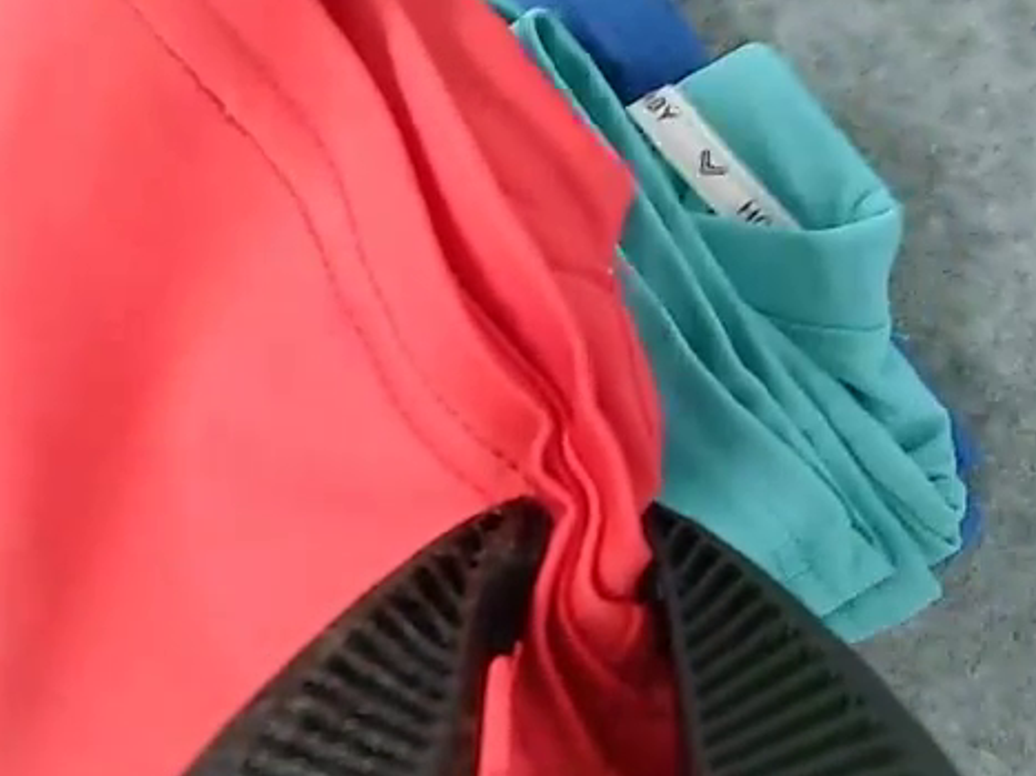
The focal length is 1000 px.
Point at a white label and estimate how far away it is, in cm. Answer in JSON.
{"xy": [695, 151], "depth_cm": 19.7}
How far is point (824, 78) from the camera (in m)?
0.24
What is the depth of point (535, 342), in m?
0.13
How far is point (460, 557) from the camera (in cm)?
11.7
